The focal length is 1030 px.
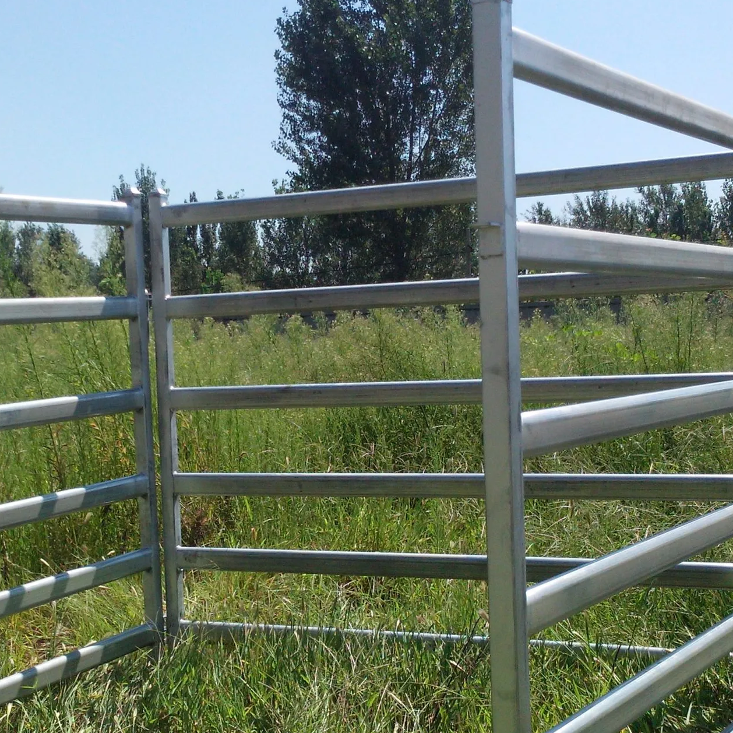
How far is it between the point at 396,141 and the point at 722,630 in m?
32.7

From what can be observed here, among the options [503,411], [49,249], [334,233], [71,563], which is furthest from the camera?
[334,233]

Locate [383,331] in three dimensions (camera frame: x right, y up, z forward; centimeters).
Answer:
(11, 24, 709)

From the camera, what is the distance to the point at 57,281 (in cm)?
702

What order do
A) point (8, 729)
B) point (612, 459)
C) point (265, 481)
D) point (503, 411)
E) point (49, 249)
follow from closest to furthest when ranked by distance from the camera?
1. point (503, 411)
2. point (8, 729)
3. point (265, 481)
4. point (612, 459)
5. point (49, 249)

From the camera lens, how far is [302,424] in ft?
18.6

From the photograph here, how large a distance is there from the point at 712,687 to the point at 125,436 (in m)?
2.51

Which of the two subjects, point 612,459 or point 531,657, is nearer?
point 531,657

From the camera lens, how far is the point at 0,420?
8.68 feet

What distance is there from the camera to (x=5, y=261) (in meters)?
10.4

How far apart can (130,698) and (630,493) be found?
150 centimetres

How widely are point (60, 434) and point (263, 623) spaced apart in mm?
1781

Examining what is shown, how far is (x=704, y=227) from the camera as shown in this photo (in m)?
31.7

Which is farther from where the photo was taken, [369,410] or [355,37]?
[355,37]

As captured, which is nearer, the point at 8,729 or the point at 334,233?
the point at 8,729

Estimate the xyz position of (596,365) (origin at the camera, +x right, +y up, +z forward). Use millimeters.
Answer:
(1440, 7, 6557)

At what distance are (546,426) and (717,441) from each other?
3425 millimetres

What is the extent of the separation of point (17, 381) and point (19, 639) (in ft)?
9.14

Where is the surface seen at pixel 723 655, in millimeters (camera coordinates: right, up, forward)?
(829, -673, 2435)

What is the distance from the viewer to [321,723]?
2281 mm

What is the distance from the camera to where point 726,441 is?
15.7 ft

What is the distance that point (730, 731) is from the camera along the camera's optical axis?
2376 millimetres

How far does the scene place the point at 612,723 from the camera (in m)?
1.91
